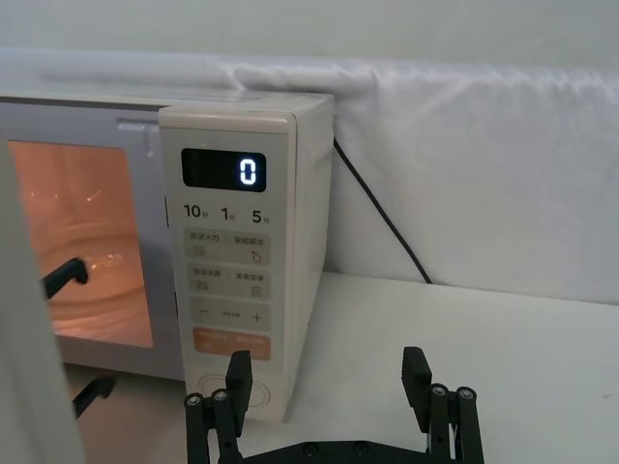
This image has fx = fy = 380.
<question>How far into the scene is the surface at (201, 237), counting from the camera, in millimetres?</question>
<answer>Approx. 250 millimetres.</answer>
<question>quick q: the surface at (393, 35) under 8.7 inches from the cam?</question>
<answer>Nope.</answer>
